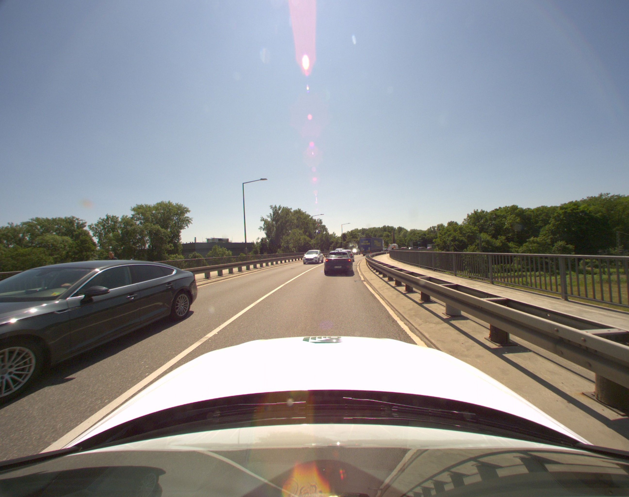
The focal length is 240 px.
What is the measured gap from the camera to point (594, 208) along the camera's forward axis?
77385 millimetres

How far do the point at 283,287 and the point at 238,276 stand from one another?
19.2ft

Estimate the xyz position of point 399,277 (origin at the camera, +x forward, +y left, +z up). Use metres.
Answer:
(7.22, -2.46, -0.94)

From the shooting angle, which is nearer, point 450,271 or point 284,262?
point 450,271

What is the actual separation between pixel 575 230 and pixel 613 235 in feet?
36.3

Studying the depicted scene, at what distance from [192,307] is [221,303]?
112 cm

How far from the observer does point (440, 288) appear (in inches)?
171

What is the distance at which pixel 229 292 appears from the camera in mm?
8569

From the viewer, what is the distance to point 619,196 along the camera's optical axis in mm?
77493

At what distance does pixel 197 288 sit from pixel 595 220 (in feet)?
376

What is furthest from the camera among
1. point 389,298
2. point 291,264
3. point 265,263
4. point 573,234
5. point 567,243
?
point 573,234

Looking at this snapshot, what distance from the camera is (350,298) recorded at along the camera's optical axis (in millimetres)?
7248

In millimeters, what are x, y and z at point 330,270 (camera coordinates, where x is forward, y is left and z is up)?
(13408, -652, -1331)

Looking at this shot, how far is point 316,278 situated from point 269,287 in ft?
11.1

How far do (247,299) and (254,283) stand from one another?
3.63 meters

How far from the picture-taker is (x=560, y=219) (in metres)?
77.5

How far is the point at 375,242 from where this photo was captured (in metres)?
53.0

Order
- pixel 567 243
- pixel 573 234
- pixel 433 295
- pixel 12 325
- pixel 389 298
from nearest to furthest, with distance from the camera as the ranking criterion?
1. pixel 12 325
2. pixel 433 295
3. pixel 389 298
4. pixel 567 243
5. pixel 573 234

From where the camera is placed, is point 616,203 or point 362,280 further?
point 616,203

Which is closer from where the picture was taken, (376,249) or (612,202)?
(376,249)

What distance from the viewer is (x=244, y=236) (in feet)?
79.6

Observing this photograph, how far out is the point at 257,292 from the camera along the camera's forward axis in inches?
334

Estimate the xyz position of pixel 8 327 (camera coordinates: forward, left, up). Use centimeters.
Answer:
(254, 334, -85)
